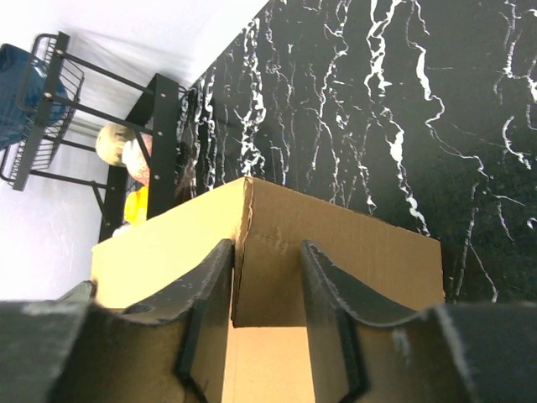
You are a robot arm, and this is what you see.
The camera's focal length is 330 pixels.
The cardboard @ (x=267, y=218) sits 1.8 cm from the gripper's fingertips.
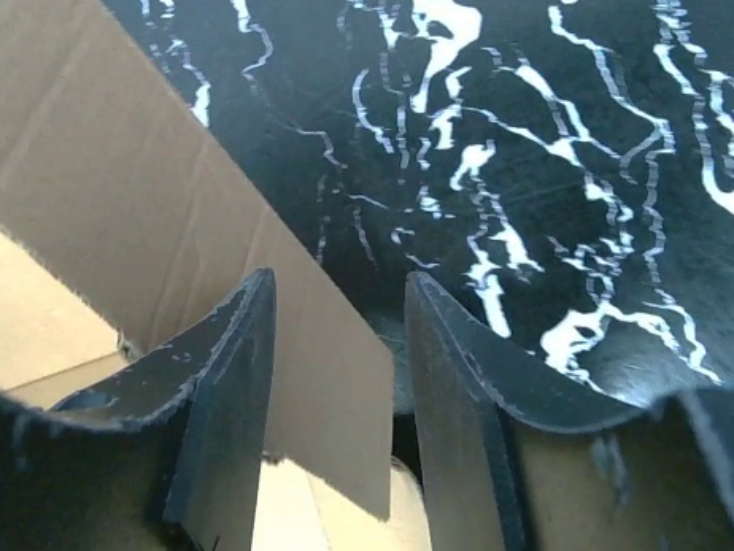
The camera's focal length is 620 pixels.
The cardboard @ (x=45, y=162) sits 7.0 cm from the gripper's fingertips.
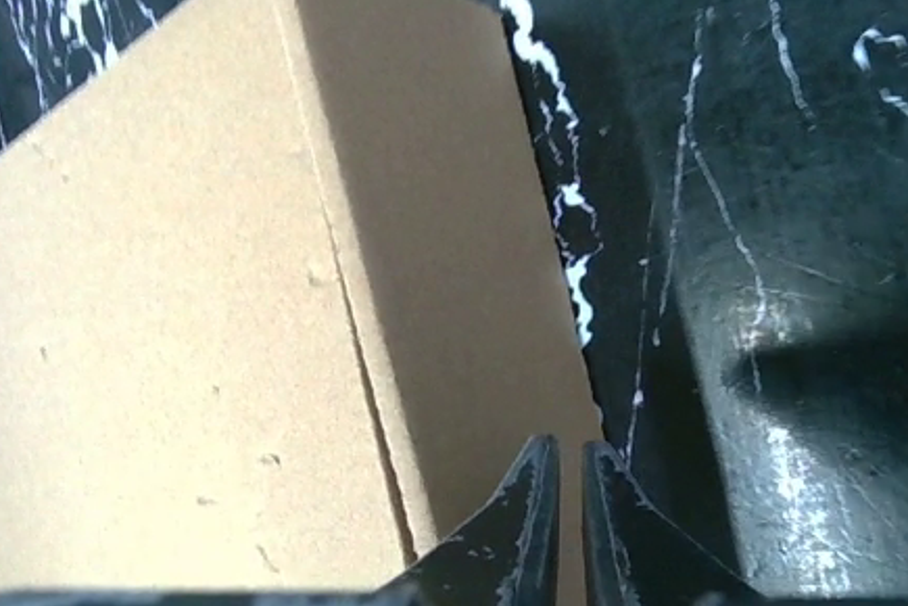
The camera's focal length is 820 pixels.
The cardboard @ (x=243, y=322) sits 7.1 cm from the gripper's fingertips.
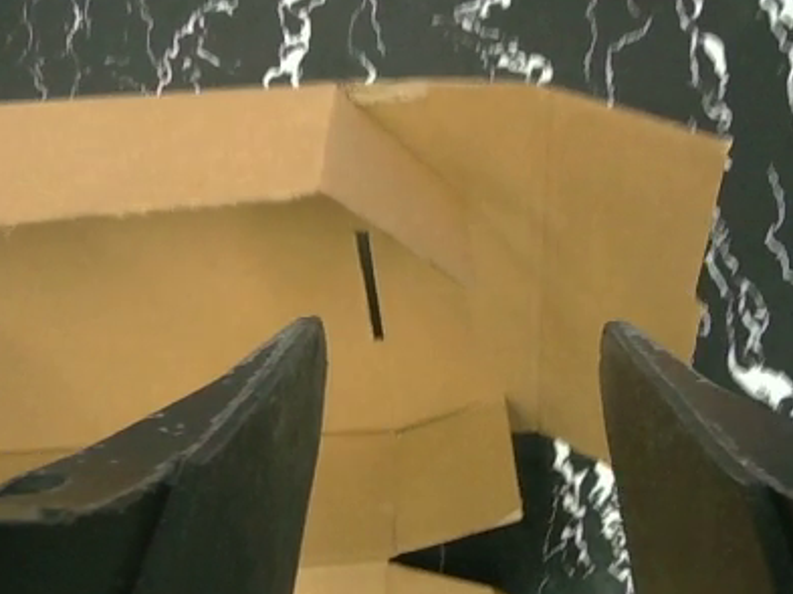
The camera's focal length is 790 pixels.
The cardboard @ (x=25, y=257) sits 21.4 cm from the gripper's fingertips.
